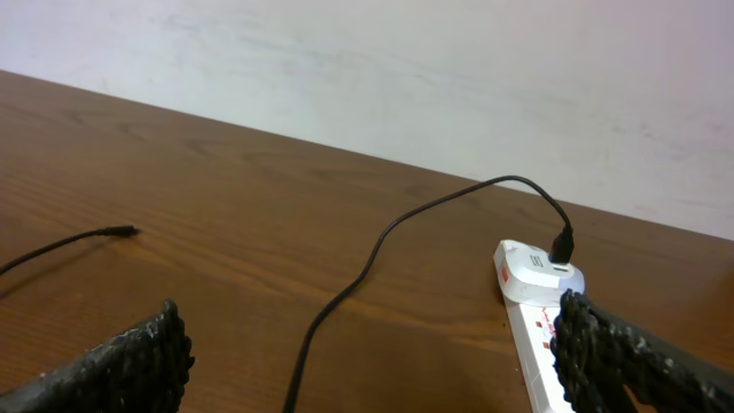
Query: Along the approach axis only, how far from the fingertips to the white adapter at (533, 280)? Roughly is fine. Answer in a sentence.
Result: The remaining forward travel before the fingers are even with the white adapter at (533, 280) is 19 centimeters.
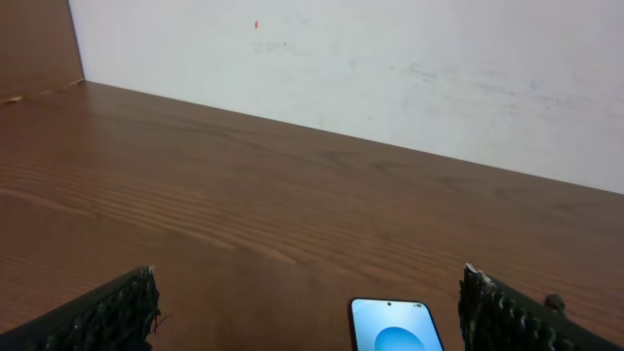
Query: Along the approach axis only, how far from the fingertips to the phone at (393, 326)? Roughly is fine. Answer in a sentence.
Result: The remaining forward travel before the fingers are even with the phone at (393, 326) is 12 centimeters.
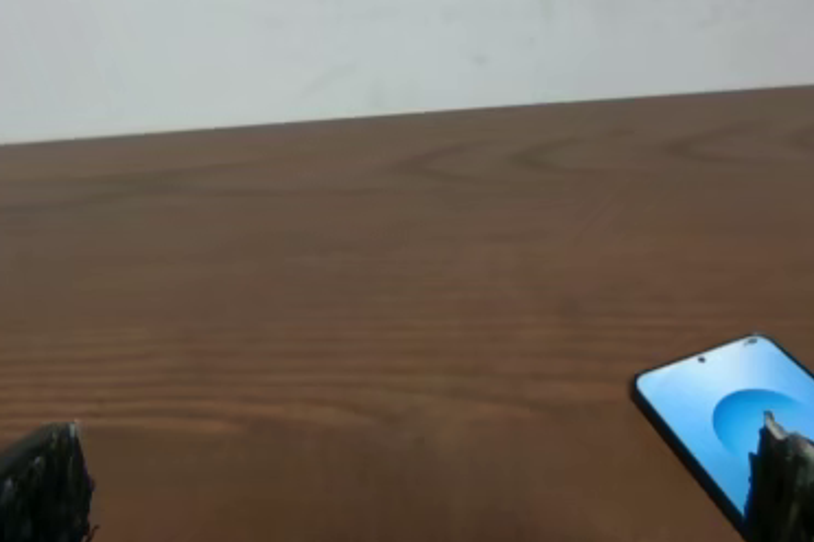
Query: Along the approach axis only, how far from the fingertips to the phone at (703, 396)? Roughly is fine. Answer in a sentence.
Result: The remaining forward travel before the fingers are even with the phone at (703, 396) is 17 centimeters.
